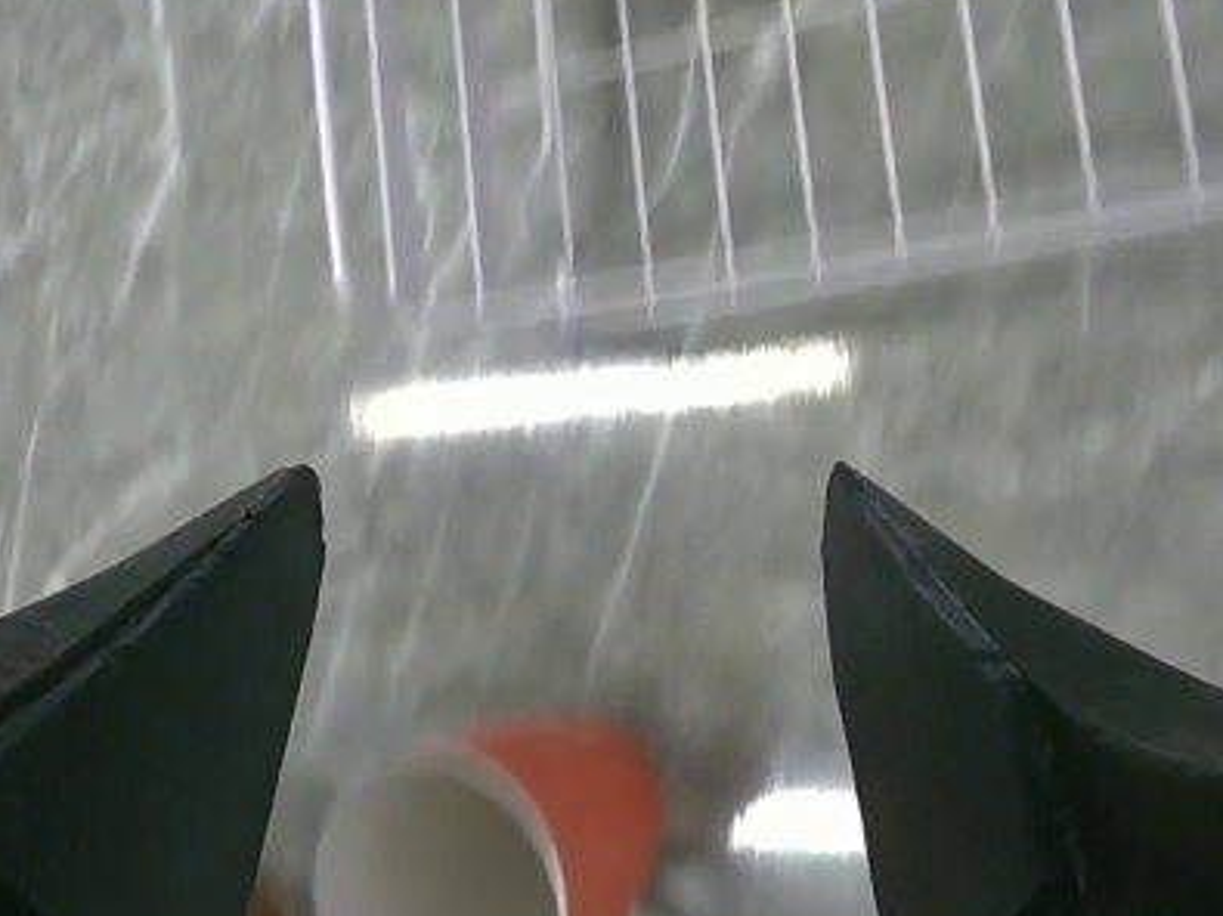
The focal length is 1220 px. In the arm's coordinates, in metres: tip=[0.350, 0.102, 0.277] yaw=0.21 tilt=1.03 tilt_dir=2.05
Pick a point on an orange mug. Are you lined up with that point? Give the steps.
Orange mug: at (493, 898)
Spot straight below the gripper: (941, 482)
Gap right in the picture ≈ -0.136 m
Gap up in the picture ≈ -0.135 m
Picture right, in the arm's axes = (cos(yaw), sin(yaw)) = (cos(0.21), sin(0.21)) = (0.978, 0.208)
Picture up, in the arm's axes = (-sin(yaw), cos(yaw)) = (-0.208, 0.978)
Move = gap right × picture right + gap up × picture up = -0.136 × (0.978, 0.208) + (-0.135) × (-0.208, 0.978) = (-0.105, -0.160) m
Target = tip + move = (0.350, 0.102) + (-0.105, -0.160) = (0.245, -0.058) m
Distance to move = √((-0.105)² + (-0.160)²) = 0.191 m
Lined up (within 0.02 m)? 0.191 ≥ 0.02, so no
